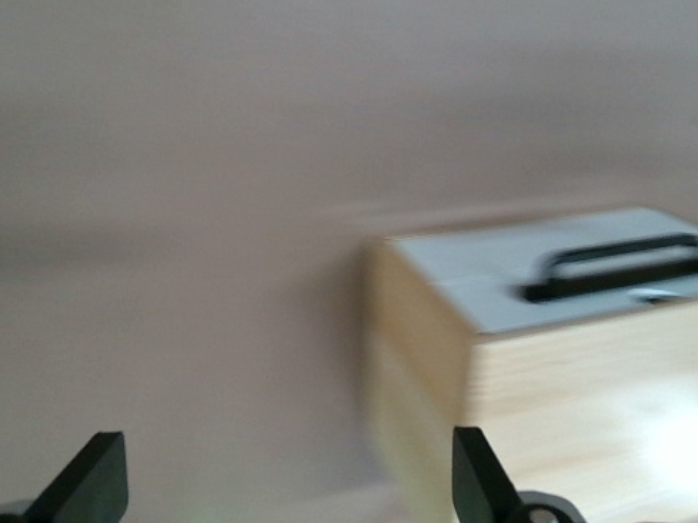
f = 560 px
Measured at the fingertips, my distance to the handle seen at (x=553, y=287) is 12.9 inches.
